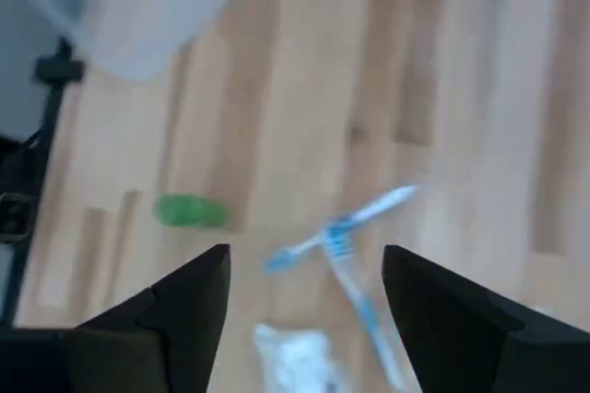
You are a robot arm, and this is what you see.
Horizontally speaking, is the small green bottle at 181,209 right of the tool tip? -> No.
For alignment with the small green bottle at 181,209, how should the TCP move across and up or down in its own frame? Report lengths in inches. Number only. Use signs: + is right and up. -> [-3.2, -1.9]
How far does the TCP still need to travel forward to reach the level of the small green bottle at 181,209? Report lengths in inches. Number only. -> 6.1
